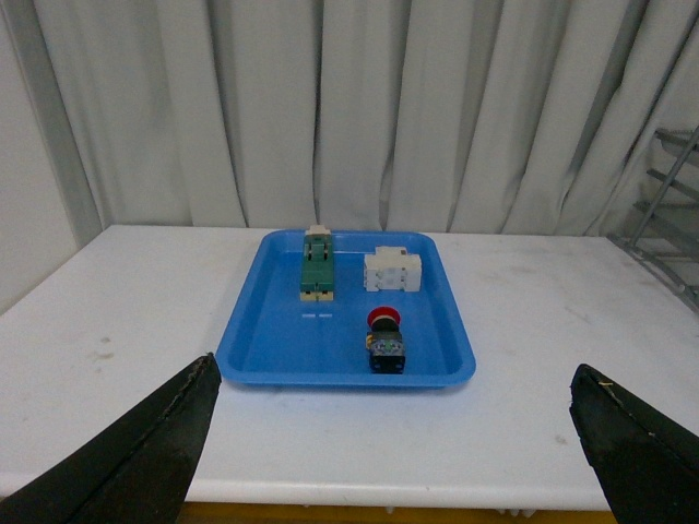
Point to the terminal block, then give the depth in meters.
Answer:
(392, 272), 0.583 meters

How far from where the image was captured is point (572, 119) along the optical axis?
0.624 m

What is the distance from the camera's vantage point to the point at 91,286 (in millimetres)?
595

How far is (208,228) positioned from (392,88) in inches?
15.08

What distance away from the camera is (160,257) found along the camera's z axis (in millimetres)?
669

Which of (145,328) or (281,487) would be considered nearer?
(281,487)

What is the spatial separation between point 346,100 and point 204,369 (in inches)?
22.92

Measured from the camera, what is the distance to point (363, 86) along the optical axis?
23.69 inches

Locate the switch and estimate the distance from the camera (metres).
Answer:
(318,265), 0.595 metres

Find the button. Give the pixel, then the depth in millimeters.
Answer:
(384,340), 459 millimeters

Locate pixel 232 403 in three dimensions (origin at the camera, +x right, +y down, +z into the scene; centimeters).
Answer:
(-11.4, 13.2, 42.4)

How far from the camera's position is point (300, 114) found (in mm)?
629

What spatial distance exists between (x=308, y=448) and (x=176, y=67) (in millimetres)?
527

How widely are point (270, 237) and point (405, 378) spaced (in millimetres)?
335

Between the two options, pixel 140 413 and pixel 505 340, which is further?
pixel 505 340

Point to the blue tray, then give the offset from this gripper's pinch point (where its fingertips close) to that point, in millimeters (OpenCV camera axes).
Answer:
(296, 340), offset (-70, 62, 405)

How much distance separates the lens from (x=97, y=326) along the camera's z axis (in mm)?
522

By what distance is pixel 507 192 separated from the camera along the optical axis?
708 millimetres

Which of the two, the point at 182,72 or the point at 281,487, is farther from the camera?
the point at 182,72

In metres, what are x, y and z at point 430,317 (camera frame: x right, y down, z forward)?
(0.102, 0.061, 0.547)

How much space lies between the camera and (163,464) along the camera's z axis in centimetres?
7.7
